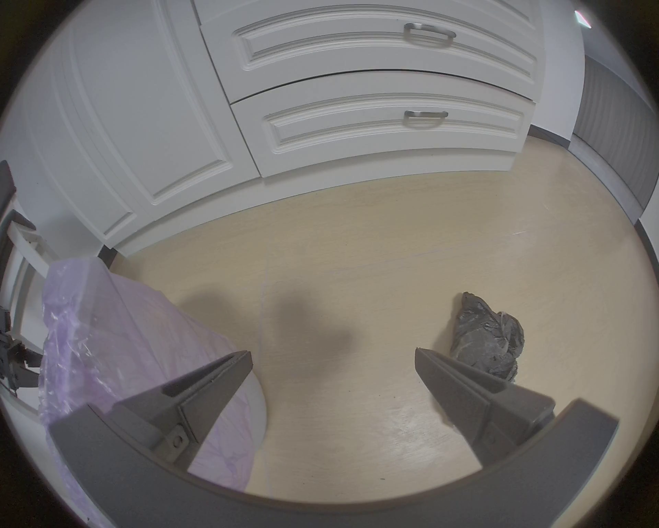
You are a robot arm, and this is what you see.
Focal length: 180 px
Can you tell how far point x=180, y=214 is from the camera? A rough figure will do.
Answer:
44 cm
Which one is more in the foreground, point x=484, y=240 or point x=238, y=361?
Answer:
Point x=238, y=361
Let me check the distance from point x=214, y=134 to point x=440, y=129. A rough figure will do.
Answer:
51 cm
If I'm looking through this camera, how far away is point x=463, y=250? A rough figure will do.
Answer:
29 cm
